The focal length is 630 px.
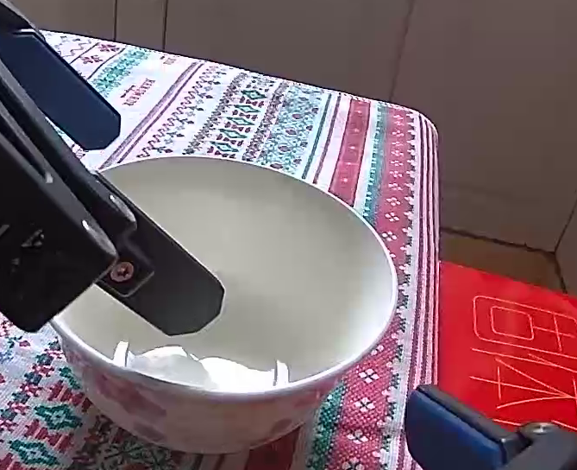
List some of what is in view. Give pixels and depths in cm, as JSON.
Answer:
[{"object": "bowl", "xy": [247, 301], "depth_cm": 23.1}]

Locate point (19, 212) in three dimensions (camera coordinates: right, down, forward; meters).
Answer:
(-0.041, -0.003, 0.093)

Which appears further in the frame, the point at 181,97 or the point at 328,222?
the point at 181,97

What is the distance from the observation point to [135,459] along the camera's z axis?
0.616 ft

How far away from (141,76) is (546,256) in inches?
37.32

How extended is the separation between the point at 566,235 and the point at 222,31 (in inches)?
27.64

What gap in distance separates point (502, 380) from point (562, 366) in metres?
0.035

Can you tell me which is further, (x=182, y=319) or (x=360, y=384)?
(x=360, y=384)

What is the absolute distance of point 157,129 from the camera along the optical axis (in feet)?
1.169

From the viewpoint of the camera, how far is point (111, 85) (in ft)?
1.297

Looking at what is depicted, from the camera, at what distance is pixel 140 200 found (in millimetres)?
223

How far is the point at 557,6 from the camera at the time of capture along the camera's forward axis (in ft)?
2.932

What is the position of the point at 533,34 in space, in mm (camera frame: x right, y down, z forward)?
(392, -309, 927)

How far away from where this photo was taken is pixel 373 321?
0.185m

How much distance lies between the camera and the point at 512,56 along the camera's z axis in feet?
3.120

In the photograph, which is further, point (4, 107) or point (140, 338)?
point (140, 338)

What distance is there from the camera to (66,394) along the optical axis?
0.202m

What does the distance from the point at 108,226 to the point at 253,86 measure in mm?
321
